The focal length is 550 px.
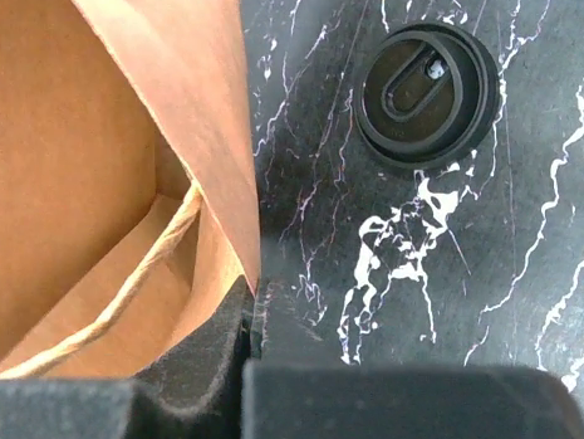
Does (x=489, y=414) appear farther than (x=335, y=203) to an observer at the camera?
No

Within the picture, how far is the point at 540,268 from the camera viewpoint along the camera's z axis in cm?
31.0

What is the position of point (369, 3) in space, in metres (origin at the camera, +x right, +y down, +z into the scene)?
(0.053, -0.147, 0.369)

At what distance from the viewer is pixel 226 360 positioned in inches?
3.36

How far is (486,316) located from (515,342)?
0.02 meters

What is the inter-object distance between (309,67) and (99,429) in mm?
391

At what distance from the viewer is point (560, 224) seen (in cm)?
30.3

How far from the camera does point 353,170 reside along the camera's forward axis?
38.3cm

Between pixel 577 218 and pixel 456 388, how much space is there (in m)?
0.30

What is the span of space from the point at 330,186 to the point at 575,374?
0.19 metres

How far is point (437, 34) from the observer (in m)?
0.32

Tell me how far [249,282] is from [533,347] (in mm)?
242

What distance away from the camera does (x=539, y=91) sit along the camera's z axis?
30.7 cm

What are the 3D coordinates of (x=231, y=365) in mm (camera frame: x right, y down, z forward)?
(-9, 22, 83)

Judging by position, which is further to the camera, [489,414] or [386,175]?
[386,175]

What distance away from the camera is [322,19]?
1.291ft

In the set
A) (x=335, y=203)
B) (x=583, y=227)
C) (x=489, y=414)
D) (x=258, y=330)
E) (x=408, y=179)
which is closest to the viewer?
(x=489, y=414)

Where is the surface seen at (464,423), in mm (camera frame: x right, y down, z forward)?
(10, 12, 31)

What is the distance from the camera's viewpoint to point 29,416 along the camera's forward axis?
3.1 centimetres

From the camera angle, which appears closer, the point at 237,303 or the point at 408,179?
the point at 237,303

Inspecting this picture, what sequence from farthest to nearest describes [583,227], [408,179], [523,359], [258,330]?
[408,179] > [523,359] > [583,227] > [258,330]

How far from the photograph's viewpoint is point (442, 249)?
1.132ft

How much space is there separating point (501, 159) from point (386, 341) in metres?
0.14
